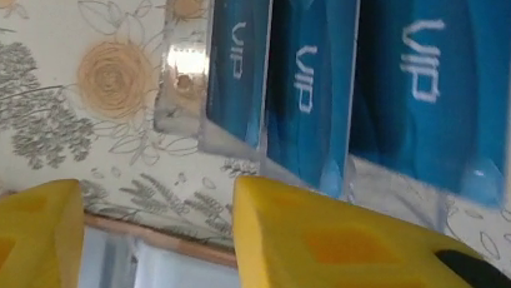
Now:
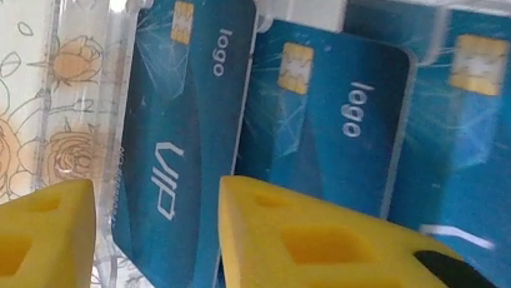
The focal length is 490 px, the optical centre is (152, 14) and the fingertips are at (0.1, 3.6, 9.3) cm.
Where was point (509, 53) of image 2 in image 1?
out of view
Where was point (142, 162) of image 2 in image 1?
[225, 47]
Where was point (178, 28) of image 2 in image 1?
out of view
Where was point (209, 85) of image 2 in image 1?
out of view
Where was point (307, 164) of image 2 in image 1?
[319, 6]
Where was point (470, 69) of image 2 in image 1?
out of view
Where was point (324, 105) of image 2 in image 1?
out of view
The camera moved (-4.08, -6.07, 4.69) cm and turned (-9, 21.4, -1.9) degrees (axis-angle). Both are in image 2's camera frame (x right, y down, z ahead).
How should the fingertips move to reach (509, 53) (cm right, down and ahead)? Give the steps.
Same point in image 1: out of view, so can't triangulate
Depth ≈ 9.1 cm
Right of the camera = (x - centre x) * depth / focal length = (509 - 152) * 9.1 / 490 = 6.6 cm
Down from the camera = (y - centre y) * depth / focal length = (53 - 14) * 9.1 / 490 = 0.7 cm
From the fingertips = (right, down, depth) - fingertips = (6.6, 0.7, 9.1) - (0.1, 3.6, 9.3) = (6.5, -2.9, -0.2) cm
Between the fingers? no
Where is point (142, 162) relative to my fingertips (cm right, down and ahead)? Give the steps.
Same point in image 1: (225, 47)
Lens distortion: small
Without the rotation = (225, 47) rotated by (9, -21.4, 1.9) degrees = (39, -32)
Parallax in y = -32 - 162 = -194 px
Pixels from centre = -32 - 14 = -46 px
Depth = (focal length * move down - pixels from centre * move ahead) / parallax = (490 * (-6.07) - (-46) * 4.69) / (-194) = (-2974.3 - (-215.74)) / (-194) = -2758.56 / (-194) = 14.2 cm
Right of the camera = (x - centre x) * depth / focal length = (142 - 152) * 14.2 / 490 = -0.3 cm
Down from the camera = (y - centre y) * depth / focal length = (162 - 14) * 14.2 / 490 = 4.3 cm
From the fingertips = (right, down, depth) - fingertips = (-0.3, 4.3, 14.2) - (0.1, 3.6, 9.3) = (-0.4, 0.7, 4.9) cm
Between the fingers? no
